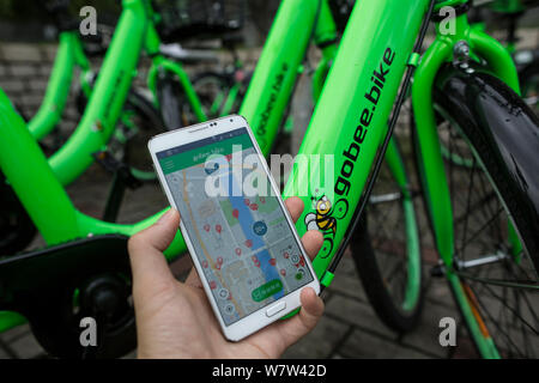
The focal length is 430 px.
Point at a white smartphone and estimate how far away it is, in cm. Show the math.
Location: (232, 223)
Edge pixels: (194, 127), (273, 321)
Size in pixels = sqrt((273 - 194)^2 + (321 - 127)^2) = 209 px
Actual size: about 14.5 cm
Depth = focal length * actual size / size in pixels = 430 * 14.5 / 209 = 29.8 cm
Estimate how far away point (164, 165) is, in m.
0.30
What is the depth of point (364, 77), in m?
0.31
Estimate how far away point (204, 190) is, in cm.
29.8
